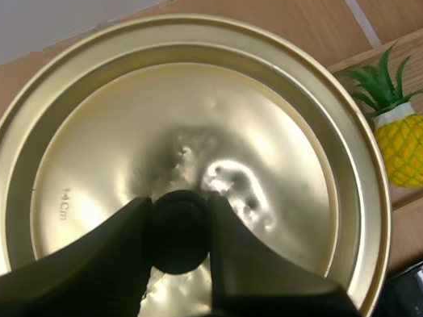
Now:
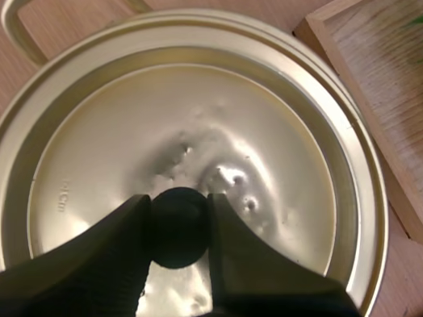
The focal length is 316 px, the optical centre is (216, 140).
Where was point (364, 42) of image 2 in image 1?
hidden
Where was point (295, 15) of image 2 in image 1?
hidden
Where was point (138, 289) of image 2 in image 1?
on the gripper
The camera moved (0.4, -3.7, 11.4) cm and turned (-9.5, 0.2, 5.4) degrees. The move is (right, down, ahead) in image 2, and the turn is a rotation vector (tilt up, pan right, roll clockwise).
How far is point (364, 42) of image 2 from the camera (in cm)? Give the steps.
Same point in image 1: hidden, so can't triangulate
Estimated depth ~ 20.3 cm
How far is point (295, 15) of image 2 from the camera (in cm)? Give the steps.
Same point in image 1: hidden, so can't triangulate
Estimated depth ~ 21.0 cm
